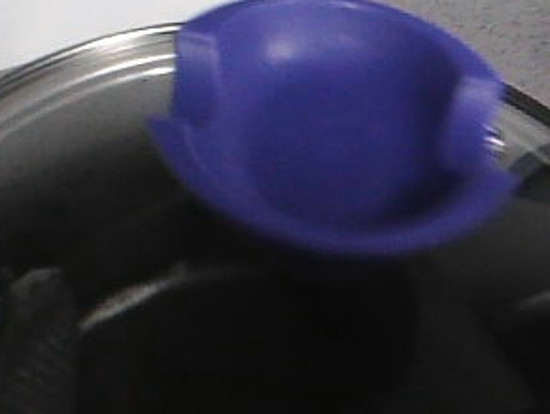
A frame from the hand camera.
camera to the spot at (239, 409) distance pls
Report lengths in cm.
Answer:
around 16.0 cm
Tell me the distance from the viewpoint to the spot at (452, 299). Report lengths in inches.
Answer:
around 6.7 in
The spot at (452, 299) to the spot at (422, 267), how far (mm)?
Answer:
around 8 mm
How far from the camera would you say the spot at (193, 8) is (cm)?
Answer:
around 47.2 cm
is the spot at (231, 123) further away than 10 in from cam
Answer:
no
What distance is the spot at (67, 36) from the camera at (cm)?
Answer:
around 44.5 cm
